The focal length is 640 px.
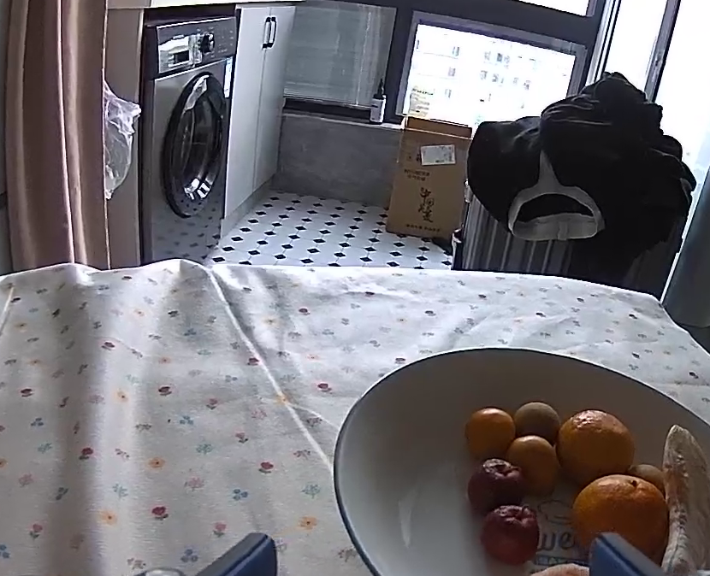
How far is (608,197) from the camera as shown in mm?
1143

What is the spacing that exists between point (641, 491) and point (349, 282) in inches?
11.31

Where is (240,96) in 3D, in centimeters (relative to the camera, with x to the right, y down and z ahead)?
(-42.1, -70.2, 221.7)

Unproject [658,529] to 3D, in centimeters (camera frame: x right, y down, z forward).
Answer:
(12.9, 10.1, 23.5)

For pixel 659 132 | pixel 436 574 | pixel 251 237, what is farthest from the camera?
pixel 251 237

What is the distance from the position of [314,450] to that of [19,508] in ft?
0.491

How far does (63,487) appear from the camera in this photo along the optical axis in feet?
0.857

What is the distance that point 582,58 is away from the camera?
2.551m

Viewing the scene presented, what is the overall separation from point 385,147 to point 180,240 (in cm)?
114.5

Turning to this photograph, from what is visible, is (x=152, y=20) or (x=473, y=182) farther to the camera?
(x=152, y=20)

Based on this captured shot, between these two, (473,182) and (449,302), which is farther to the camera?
(473,182)

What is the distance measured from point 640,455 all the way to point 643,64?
6.309 feet

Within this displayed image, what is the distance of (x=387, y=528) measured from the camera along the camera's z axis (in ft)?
0.787

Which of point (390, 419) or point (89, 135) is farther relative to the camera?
point (89, 135)

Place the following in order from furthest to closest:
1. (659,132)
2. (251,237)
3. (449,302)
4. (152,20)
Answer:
(251,237), (152,20), (659,132), (449,302)

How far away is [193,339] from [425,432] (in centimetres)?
16.9

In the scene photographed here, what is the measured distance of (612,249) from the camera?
3.874 feet

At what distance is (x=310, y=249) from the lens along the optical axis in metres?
2.366

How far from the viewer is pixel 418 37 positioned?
8.891 ft

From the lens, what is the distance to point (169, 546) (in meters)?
0.246

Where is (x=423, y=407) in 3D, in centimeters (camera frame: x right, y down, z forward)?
(3.4, 5.8, 30.7)

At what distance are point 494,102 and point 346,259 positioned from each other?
1.089m

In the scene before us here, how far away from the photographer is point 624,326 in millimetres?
482
